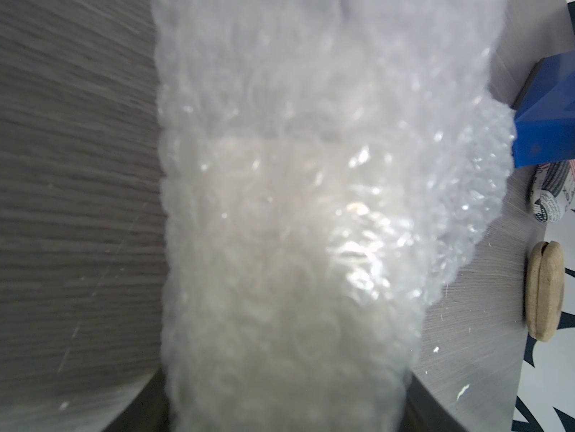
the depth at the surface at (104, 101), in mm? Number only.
74
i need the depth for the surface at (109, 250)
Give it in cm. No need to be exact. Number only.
8
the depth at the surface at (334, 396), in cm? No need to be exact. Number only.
7
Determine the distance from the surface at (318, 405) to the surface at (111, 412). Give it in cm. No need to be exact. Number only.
8
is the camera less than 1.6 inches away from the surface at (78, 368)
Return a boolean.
False
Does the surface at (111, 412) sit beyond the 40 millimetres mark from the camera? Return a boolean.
True
